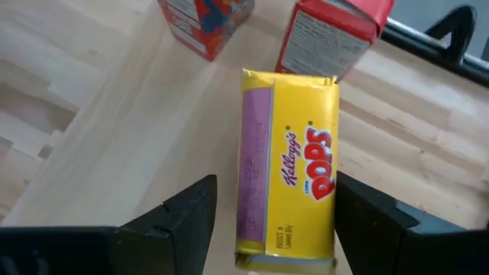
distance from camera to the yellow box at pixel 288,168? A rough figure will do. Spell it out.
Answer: nine centimetres
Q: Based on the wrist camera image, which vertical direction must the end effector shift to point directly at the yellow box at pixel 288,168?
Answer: up
